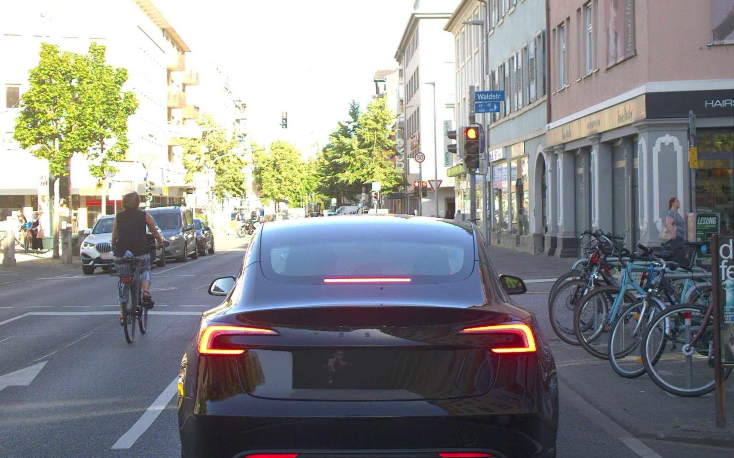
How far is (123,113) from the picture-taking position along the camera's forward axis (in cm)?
5202

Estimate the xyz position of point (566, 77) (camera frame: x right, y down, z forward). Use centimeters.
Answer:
(600, -434, 3891)

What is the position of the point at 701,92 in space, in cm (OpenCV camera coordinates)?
(692, -268, 2690)

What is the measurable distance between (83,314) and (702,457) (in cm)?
1276

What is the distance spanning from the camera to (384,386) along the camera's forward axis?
573 cm

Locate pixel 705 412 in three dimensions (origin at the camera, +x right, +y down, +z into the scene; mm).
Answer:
(2469, 1354, 9483)

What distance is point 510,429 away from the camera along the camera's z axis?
5.69 meters

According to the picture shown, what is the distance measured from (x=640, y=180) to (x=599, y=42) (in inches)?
218

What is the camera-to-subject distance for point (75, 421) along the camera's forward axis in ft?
30.7

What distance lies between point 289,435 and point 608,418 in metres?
4.35

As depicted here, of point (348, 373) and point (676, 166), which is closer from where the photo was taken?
point (348, 373)

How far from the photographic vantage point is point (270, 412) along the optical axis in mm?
5747

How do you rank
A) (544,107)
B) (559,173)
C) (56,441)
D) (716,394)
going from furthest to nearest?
(544,107), (559,173), (716,394), (56,441)

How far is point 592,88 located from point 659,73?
24.2ft

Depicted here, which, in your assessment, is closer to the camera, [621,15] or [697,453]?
[697,453]

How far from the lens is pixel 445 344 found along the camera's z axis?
5.83m

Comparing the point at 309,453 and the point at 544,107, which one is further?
the point at 544,107

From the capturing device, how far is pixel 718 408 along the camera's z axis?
9.61m

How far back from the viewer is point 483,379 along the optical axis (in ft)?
18.9

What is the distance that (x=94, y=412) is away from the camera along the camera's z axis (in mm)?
9743

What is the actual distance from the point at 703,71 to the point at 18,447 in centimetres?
2130

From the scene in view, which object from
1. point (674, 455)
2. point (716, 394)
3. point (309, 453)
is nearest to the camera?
point (309, 453)

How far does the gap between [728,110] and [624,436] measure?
19.1 m
